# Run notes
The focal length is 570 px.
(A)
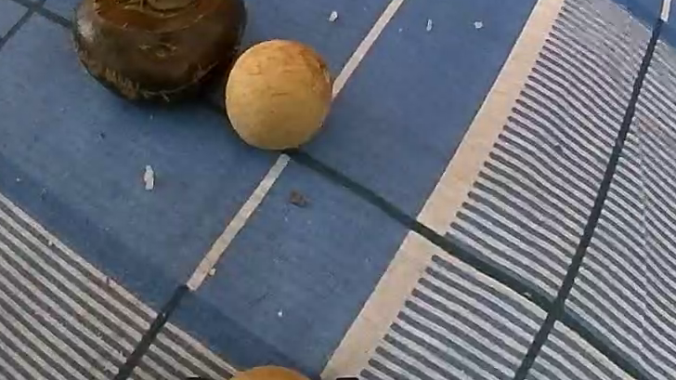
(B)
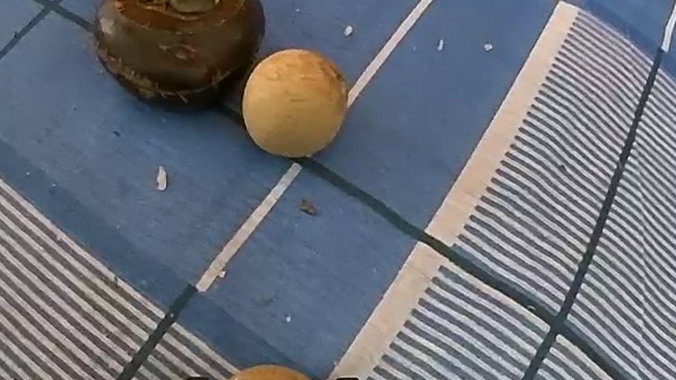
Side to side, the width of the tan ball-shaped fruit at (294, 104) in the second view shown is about 25 mm.
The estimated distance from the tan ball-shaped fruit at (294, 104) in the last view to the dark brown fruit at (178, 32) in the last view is 35 mm.
